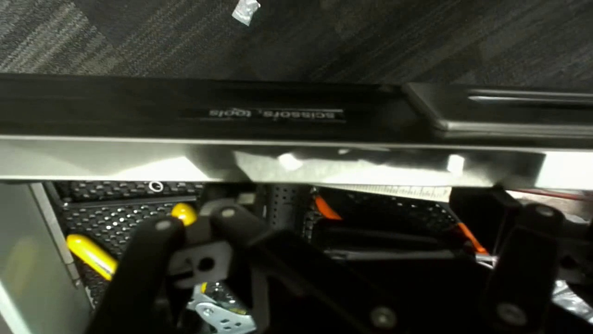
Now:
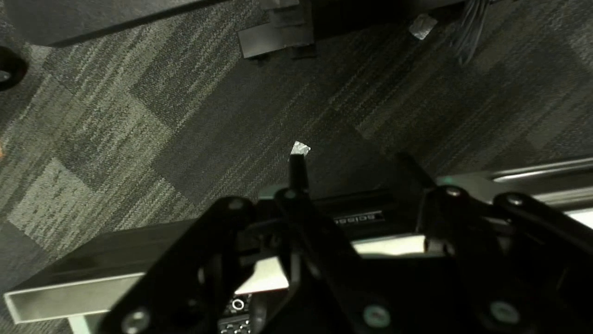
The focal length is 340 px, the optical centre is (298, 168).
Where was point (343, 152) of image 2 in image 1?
[295, 19]
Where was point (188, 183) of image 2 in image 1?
[106, 17]
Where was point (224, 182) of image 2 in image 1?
[152, 25]
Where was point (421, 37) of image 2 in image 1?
out of view
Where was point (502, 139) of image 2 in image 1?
[457, 41]
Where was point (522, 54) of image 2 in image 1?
out of view
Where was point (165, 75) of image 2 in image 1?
out of view
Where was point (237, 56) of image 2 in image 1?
out of view
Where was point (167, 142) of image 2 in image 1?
out of view
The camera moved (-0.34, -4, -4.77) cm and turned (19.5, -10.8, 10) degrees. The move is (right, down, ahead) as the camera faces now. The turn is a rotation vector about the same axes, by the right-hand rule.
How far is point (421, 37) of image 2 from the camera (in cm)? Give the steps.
In image 1: out of view, so can't triangulate
Depth ≈ 108.4 cm
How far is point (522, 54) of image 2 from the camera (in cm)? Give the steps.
In image 1: out of view, so can't triangulate
Depth ≈ 105.3 cm
